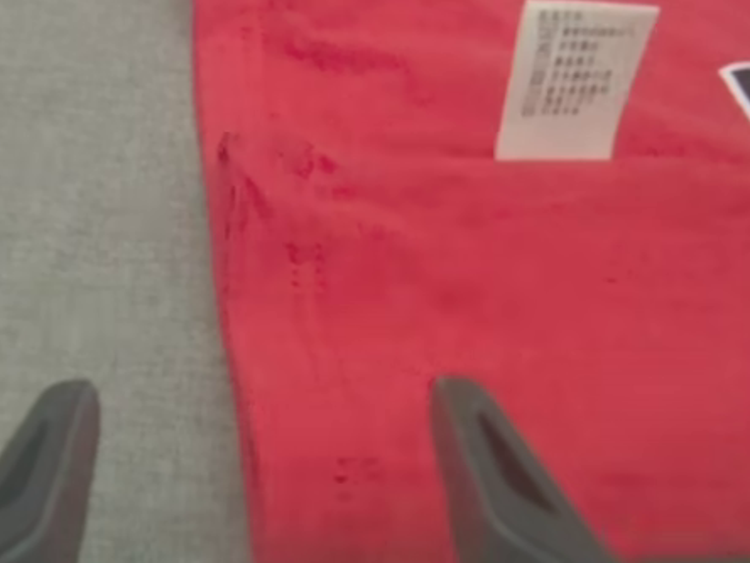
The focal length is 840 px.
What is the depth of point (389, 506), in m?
0.121
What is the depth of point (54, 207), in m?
0.166
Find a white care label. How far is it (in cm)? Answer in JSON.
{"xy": [581, 34], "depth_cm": 15.5}
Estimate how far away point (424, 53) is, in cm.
19.6
